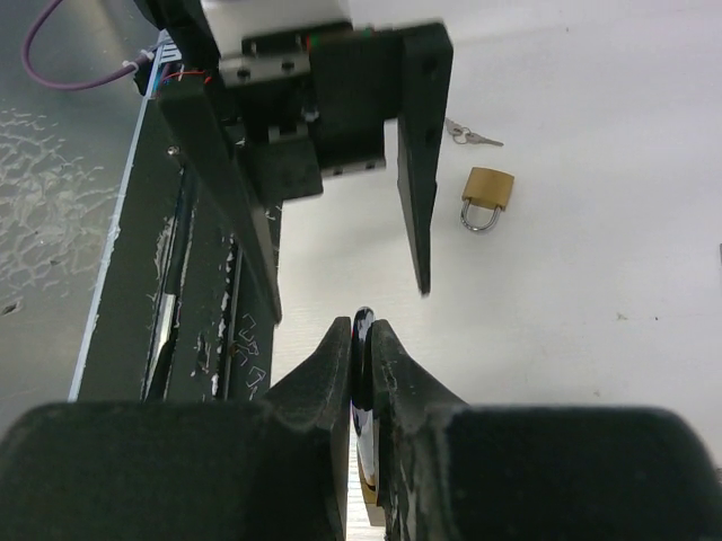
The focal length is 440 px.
How far into the scene is the brass padlock at (x=487, y=191), counting from the camera? I need it in metres. Number only. Answer: 0.371
Planning a pinch grasp: is the brass padlock at (x=487, y=191) narrower than the 0.06 meters finger gap? Answer: Yes
